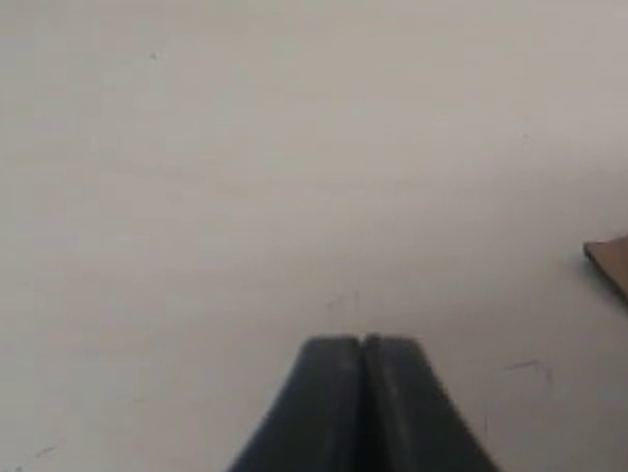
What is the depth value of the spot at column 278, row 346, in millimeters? 365 millimeters
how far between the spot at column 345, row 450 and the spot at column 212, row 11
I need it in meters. 0.491 meters
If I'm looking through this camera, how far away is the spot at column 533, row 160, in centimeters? 44.6 centimeters
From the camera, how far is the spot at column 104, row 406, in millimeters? 347 millimeters
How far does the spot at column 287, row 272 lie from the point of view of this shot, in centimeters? 39.4 centimeters
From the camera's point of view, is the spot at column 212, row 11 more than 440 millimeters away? Yes
